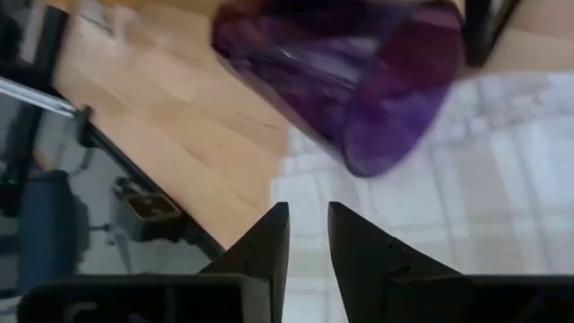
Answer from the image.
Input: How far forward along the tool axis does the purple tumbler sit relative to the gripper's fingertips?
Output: around 3.6cm
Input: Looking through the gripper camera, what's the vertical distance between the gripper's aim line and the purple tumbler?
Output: up by 5.2cm
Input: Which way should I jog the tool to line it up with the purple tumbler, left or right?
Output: right
